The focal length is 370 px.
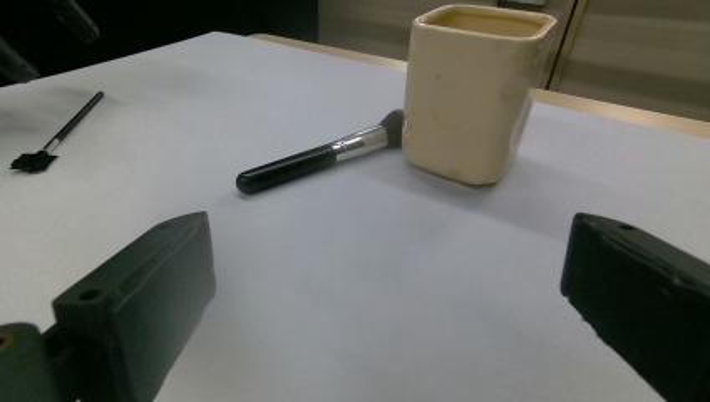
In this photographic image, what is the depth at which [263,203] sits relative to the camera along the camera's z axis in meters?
0.263

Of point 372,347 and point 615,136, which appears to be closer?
point 372,347

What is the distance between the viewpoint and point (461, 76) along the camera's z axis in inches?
8.99

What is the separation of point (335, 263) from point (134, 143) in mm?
241

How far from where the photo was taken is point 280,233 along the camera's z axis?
0.238 meters

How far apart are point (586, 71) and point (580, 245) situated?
59.50 inches

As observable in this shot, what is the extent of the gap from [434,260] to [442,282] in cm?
1.6

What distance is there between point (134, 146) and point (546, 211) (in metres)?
0.346

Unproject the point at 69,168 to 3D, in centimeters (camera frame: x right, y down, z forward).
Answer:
(-23.7, -2.7, 30.0)

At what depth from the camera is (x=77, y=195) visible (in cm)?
27.2

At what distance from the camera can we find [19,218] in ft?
0.823

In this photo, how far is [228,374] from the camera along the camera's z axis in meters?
0.166

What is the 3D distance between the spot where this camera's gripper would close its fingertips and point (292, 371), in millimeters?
98

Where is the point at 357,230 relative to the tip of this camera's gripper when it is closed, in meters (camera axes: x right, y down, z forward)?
(-0.007, 0.013, 0.127)

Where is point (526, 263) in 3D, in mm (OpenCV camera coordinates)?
(102, 38, 215)

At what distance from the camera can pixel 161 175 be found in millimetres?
291

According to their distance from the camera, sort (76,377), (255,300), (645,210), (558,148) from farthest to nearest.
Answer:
(558,148) > (645,210) > (255,300) > (76,377)

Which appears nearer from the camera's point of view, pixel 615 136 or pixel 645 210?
pixel 645 210

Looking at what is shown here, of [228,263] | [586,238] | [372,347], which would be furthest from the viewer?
[228,263]

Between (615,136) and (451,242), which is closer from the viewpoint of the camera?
(451,242)

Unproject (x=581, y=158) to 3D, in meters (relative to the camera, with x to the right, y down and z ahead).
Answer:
(0.194, -0.036, 0.308)

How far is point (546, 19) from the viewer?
248 mm

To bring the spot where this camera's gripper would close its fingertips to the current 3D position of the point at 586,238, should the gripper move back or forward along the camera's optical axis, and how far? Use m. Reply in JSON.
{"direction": "back", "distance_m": 0.028}

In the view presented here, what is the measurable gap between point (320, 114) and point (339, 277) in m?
0.215

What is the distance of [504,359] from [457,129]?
0.146m

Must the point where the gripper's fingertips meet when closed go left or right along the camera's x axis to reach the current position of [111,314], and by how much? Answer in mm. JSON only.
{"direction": "left", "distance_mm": 46}

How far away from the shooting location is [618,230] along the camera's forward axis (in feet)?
0.265
